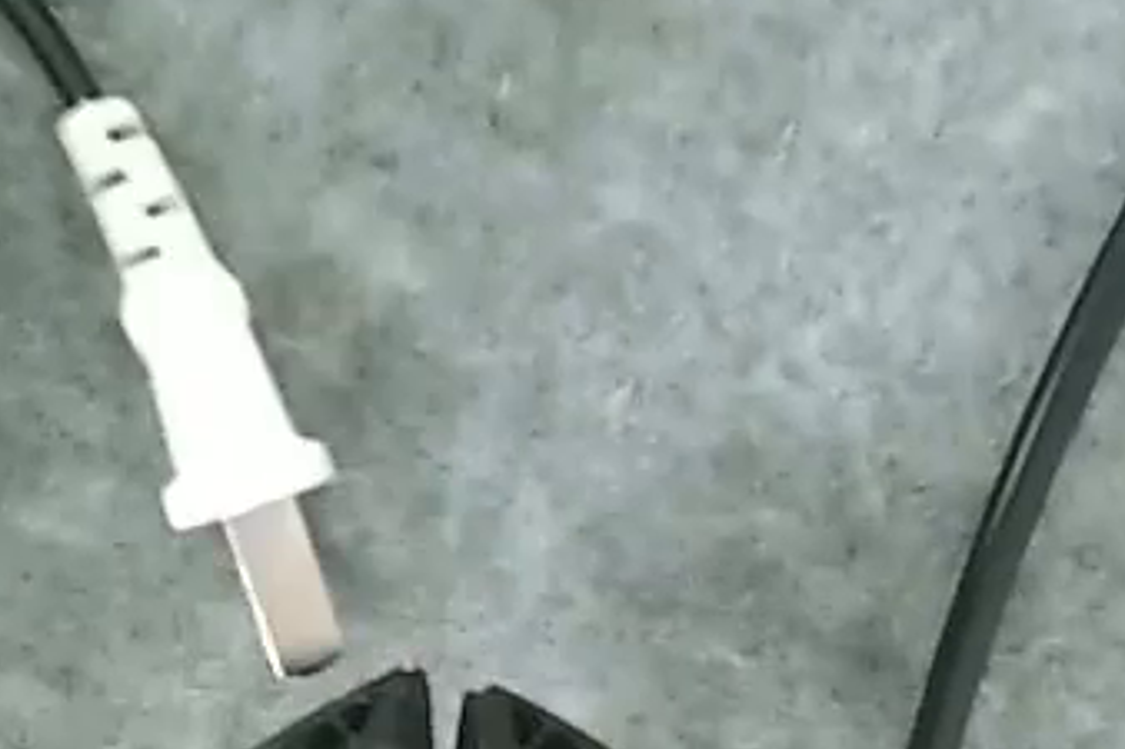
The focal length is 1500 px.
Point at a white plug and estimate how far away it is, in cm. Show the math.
Location: (241, 461)
Edge pixels: (149, 132), (300, 671)
Apparent span = sqrt((300 - 149)^2 + (671 - 132)^2) = 560 px
Actual span: about 5.4 cm
Distance from the camera = focal length * actual span / apparent span = 1500 * 5.4 / 560 = 14.5 cm
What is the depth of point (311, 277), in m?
0.14
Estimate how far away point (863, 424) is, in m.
0.15
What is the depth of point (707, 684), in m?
0.16
